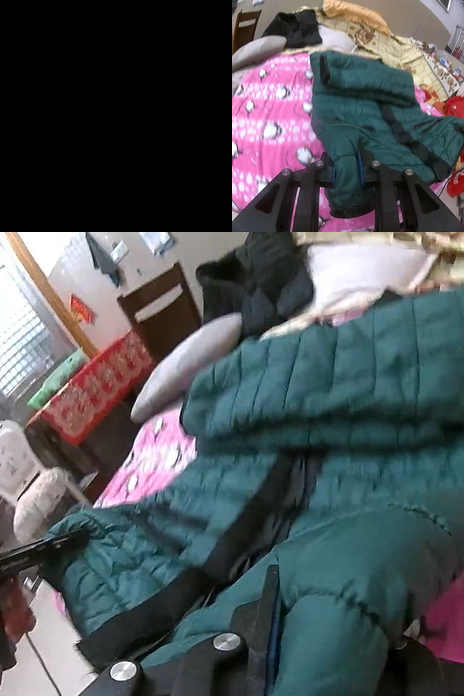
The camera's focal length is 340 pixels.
d(the surface at column 43, row 349, the surface at column 40, row 361)	0.110 metres.
depth to the surface at column 179, row 459	0.624 metres.
range to the surface at column 40, row 361	2.364 metres.
